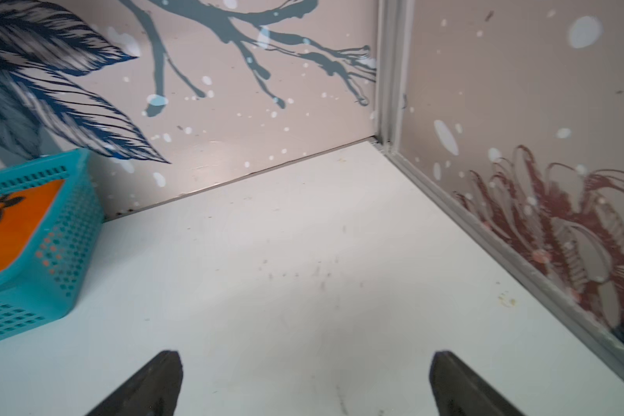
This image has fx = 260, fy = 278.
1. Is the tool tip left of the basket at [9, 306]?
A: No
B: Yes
A
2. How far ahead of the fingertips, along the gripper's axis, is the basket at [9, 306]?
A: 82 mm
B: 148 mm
B
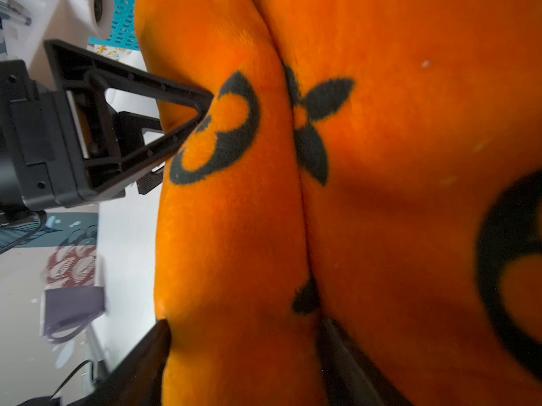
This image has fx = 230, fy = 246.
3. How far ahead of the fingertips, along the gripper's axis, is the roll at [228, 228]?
15 mm
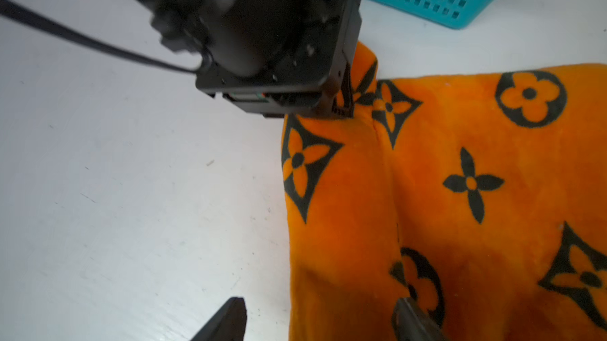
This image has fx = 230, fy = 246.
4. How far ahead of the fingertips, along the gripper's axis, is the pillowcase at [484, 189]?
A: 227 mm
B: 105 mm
B
